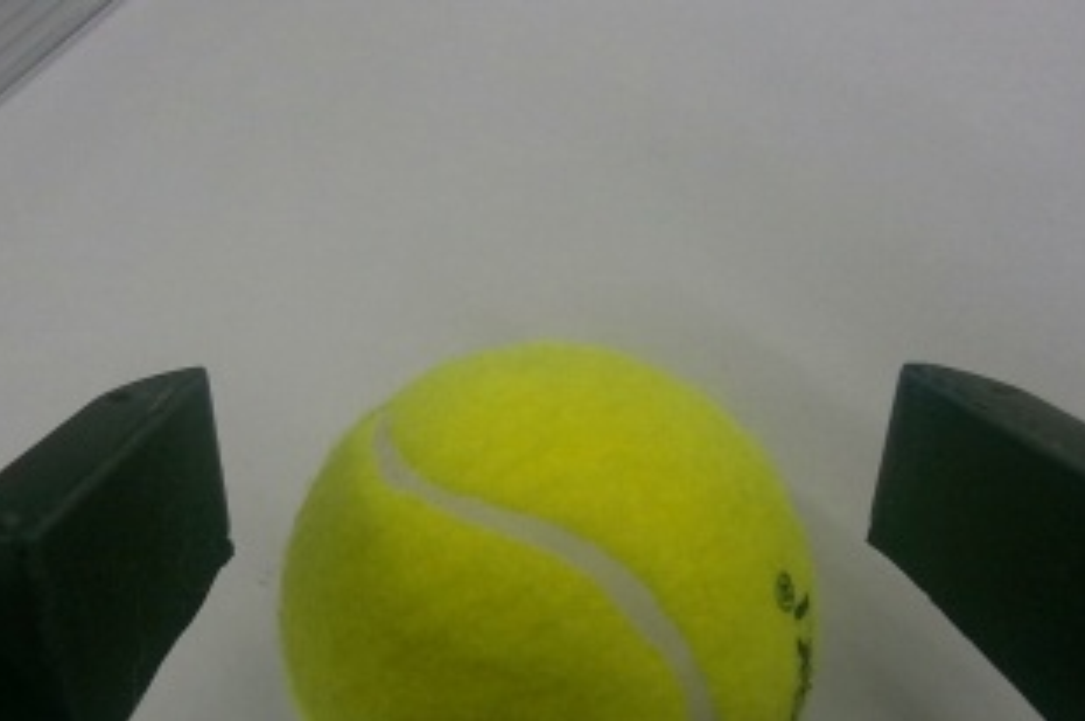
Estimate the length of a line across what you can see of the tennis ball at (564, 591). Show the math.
True span: about 5.9 cm
Endpoints: (281, 591), (813, 591)
Apparent span = 813 - 281 = 532 px
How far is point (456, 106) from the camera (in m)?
0.185
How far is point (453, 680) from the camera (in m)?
0.070
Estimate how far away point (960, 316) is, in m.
0.136
